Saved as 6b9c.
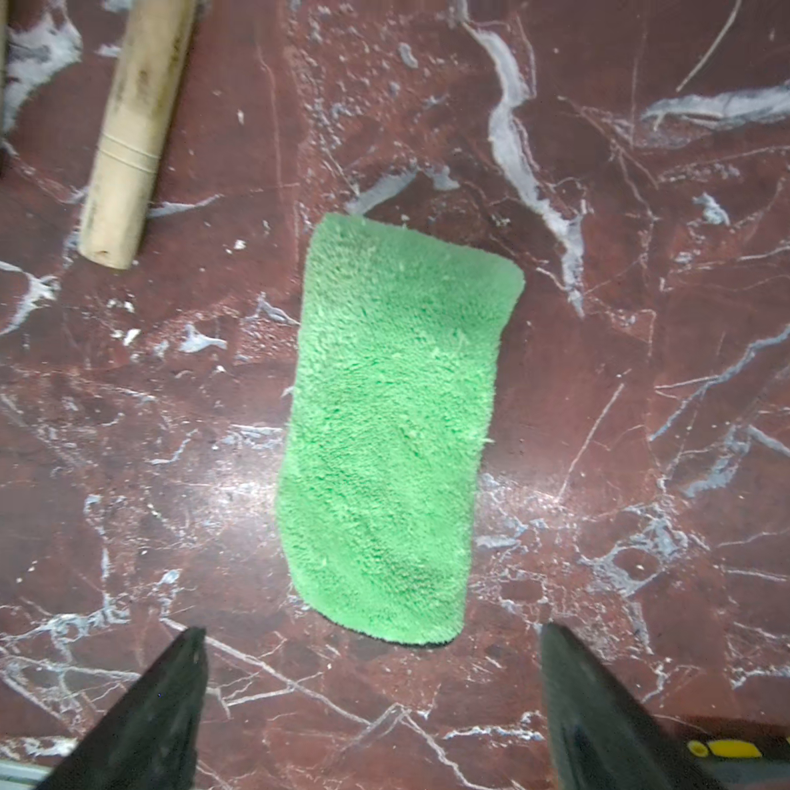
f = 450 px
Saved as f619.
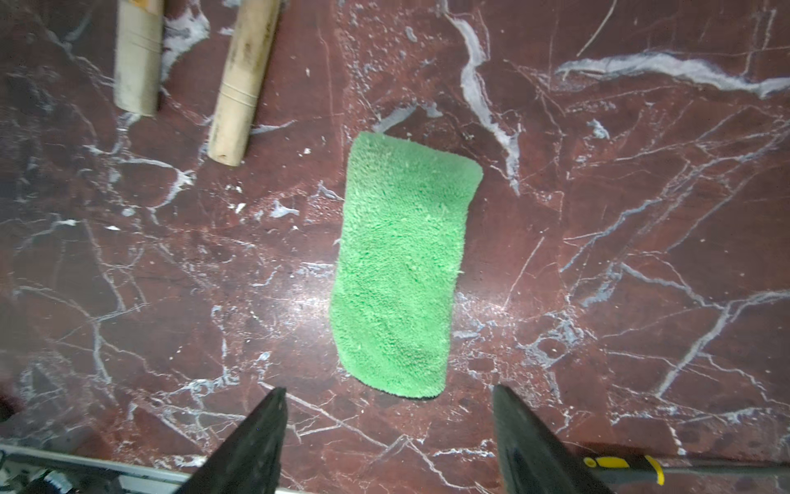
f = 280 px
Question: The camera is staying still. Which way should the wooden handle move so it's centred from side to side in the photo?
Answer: right

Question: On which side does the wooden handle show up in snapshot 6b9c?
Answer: left

